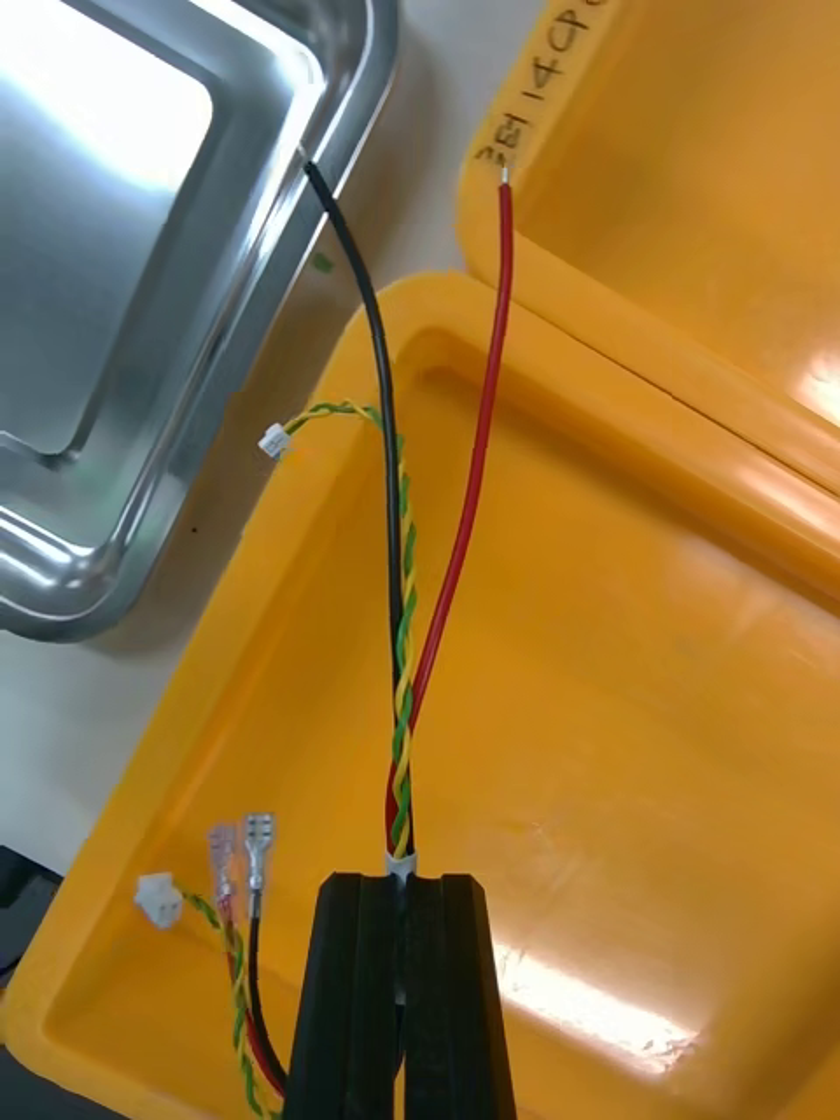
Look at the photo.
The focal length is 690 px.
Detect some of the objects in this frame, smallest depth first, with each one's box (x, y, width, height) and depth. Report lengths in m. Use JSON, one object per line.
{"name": "yellow plastic tray", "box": [460, 0, 380, 495], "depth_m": 0.234}
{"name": "silver metal tray", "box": [0, 0, 397, 639], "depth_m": 0.246}
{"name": "yellow plastic tray", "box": [5, 275, 835, 845], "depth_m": 0.277}

